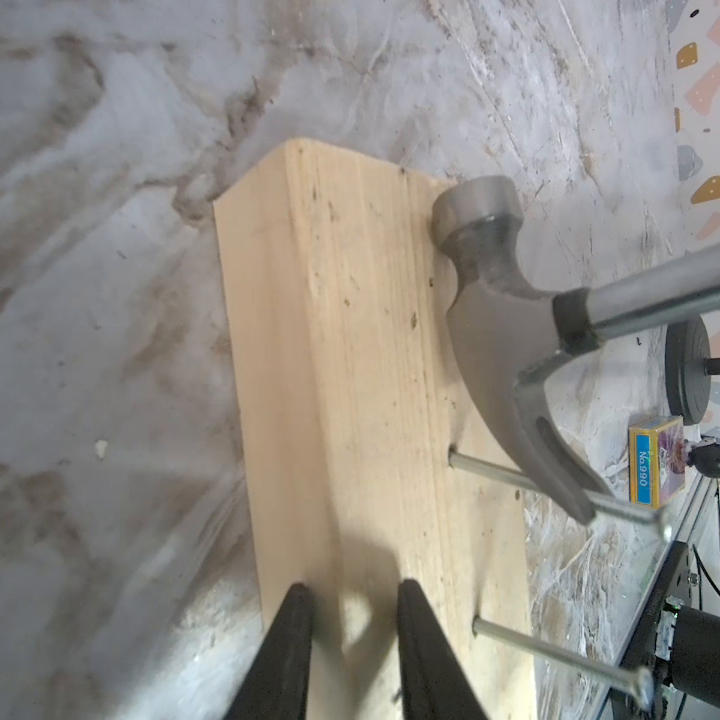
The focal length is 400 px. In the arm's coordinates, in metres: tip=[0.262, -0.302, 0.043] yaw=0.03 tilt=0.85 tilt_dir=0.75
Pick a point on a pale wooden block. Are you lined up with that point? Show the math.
Pale wooden block: at (345, 374)
Spot straight below the gripper: (352, 602)
Offset right in the picture ≈ -0.008 m
Offset up in the picture ≈ 0.049 m
Picture right, in the arm's axes = (cos(yaw), sin(yaw)) = (cos(0.03), sin(0.03)) = (1.000, 0.030)
Picture up, in the arm's axes = (-sin(yaw), cos(yaw)) = (-0.030, 1.000)
Move = offset right × picture right + offset up × picture up = -0.008 × (1.000, 0.030) + 0.049 × (-0.030, 1.000) = (-0.009, 0.049) m
Target = tip + move = (0.262, -0.302) + (-0.009, 0.049) = (0.253, -0.253) m
Distance to move = √((-0.009)² + 0.049²) = 0.050 m
Lined up (within 0.02 m)? 0.050 ≥ 0.02, so no
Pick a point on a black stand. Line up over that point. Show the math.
Black stand: at (687, 367)
Spot straight below the gripper: (352, 602)
Offset right in the picture ≈ 0.442 m
Offset up in the picture ≈ 0.071 m
Picture right, in the arm's axes = (cos(yaw), sin(yaw)) = (cos(0.03), sin(0.03)) = (1.000, 0.030)
Picture up, in the arm's axes = (-sin(yaw), cos(yaw)) = (-0.030, 1.000)
Move = offset right × picture right + offset up × picture up = 0.442 × (1.000, 0.030) + 0.071 × (-0.030, 1.000) = (0.440, 0.084) m
Target = tip + move = (0.262, -0.302) + (0.440, 0.084) = (0.702, -0.218) m
Distance to move = √(0.440² + 0.084²) = 0.448 m
Lined up before moving (within 0.02 m)? 0.448 ≥ 0.02, so no
